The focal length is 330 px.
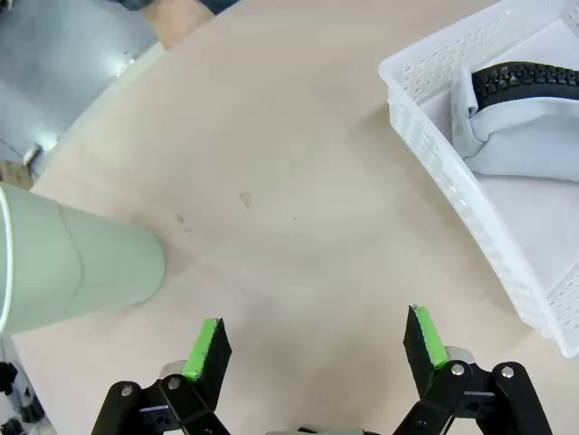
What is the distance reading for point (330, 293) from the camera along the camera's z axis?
238 millimetres

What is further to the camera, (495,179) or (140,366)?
(140,366)

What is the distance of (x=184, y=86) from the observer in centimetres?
28.6

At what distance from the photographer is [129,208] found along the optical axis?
0.279m

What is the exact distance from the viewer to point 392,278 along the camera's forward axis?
0.757ft

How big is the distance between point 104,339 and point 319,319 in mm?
208

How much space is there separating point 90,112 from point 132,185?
4.555 ft

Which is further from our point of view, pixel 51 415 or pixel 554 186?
pixel 51 415

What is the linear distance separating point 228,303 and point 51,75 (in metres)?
1.549

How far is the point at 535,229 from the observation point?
212mm

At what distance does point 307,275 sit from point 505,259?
141 millimetres

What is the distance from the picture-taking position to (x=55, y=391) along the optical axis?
27.5 centimetres

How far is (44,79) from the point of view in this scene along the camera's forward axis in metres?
1.101

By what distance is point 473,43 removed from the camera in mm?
192

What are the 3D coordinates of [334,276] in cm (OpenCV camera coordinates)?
(3.3, 4.0, 23.9)

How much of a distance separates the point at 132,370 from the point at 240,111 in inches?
10.01

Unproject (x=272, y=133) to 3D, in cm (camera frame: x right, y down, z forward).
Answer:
(-1.4, -7.3, 26.3)

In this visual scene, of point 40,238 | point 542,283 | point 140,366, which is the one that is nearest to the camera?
point 40,238

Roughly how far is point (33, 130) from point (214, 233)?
5.496ft

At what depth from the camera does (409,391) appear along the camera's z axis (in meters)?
0.216

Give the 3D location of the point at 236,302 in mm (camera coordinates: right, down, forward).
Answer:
(-42, 62, 250)

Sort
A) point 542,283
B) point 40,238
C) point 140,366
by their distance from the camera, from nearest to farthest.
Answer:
point 40,238 < point 542,283 < point 140,366

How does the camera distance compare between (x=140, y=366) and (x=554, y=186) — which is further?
(x=140, y=366)
